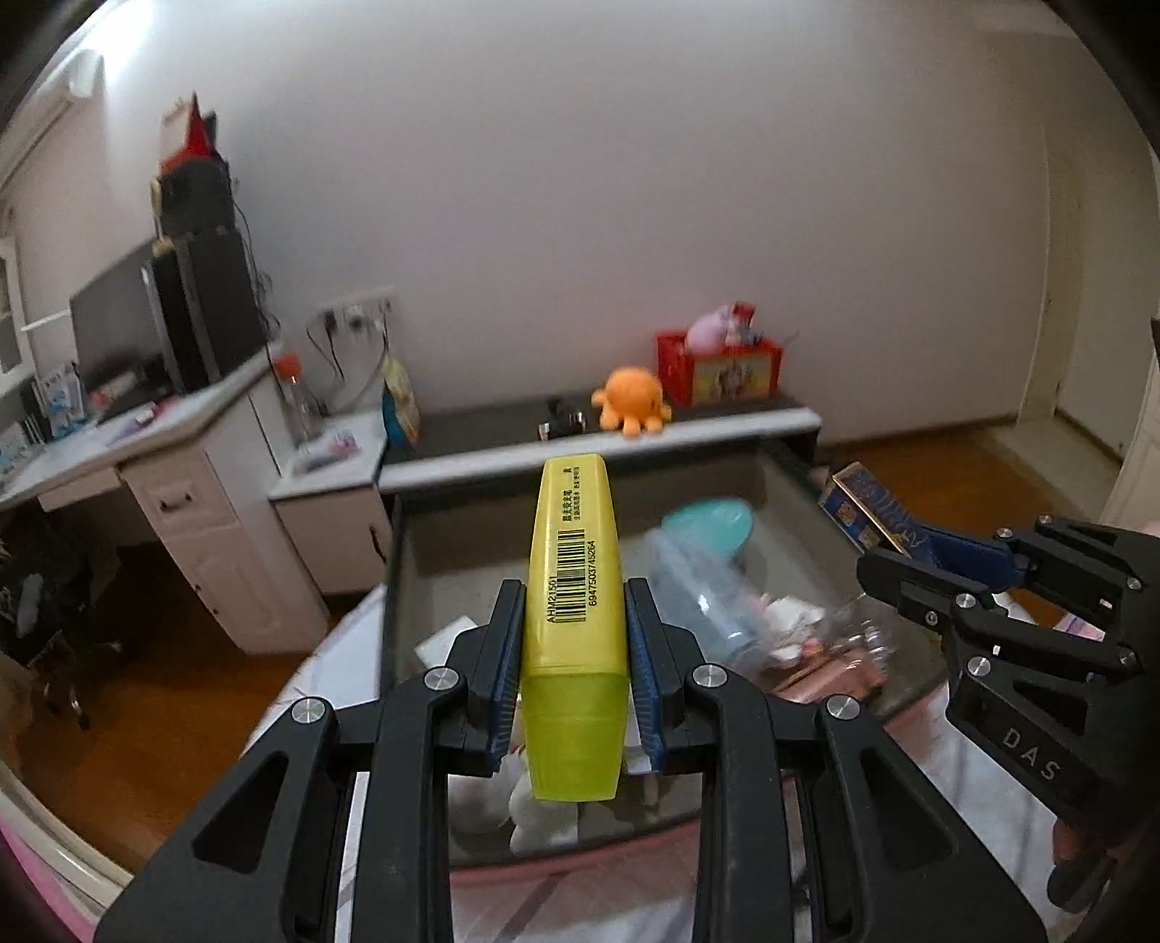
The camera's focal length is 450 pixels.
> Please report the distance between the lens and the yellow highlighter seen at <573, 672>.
About 9 centimetres.
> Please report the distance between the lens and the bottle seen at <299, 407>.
That's 106 centimetres.
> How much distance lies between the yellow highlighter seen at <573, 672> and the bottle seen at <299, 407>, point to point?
Estimated: 124 centimetres.
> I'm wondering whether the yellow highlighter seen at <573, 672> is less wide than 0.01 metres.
No
